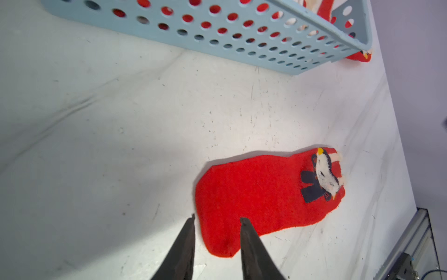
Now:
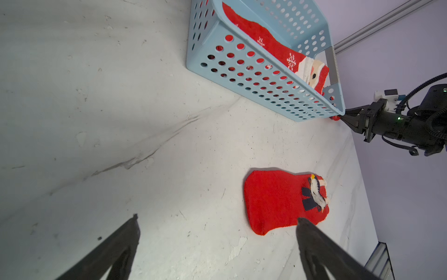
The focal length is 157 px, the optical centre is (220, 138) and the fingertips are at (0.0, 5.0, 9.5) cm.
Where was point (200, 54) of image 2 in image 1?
out of view
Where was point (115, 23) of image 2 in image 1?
out of view
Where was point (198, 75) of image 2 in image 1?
[86, 24]
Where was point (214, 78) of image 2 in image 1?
[122, 27]
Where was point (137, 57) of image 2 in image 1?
out of view
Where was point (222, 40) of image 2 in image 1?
out of view
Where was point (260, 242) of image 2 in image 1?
[228, 266]
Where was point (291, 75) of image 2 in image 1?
out of view
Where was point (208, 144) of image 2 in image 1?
[118, 142]
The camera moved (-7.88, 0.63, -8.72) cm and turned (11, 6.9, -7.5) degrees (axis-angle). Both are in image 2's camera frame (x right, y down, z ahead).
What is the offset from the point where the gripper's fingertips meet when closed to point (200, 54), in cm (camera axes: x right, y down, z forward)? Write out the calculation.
Match in image 1: out of view, so can't triangulate
Estimated depth ≈ 17.1 cm
Right of the camera ≈ -2.2 cm
Down from the camera ≈ -8.5 cm
From the fingertips = (right, down, depth) − fingertips = (-2.2, -8.5, 17.1) − (0.0, 5.0, 9.5) = (-2.2, -13.5, 7.6) cm
Would the fingertips close on that exact spot? no
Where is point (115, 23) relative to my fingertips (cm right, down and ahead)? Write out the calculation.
Match in image 1: out of view, so can't triangulate
Estimated depth ≈ 16.0 cm
Right of the camera ≈ -10.7 cm
Down from the camera ≈ -10.9 cm
From the fingertips = (right, down, depth) − fingertips = (-10.7, -10.9, 16.0) − (0.0, 5.0, 9.5) = (-10.7, -15.9, 6.5) cm
Would the fingertips close on that exact spot? no
